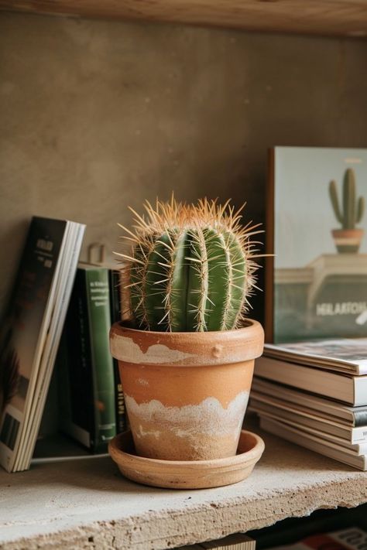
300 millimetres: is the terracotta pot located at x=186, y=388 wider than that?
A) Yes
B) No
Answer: B)
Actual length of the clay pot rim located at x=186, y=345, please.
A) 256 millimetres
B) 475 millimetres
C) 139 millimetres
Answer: C)
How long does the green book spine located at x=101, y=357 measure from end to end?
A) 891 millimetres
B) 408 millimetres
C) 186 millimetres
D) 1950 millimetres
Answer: C)
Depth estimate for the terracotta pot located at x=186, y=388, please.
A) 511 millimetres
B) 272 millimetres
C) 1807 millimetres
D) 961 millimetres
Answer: D)
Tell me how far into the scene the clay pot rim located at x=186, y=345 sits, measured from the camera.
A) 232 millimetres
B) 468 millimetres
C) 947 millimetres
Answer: C)
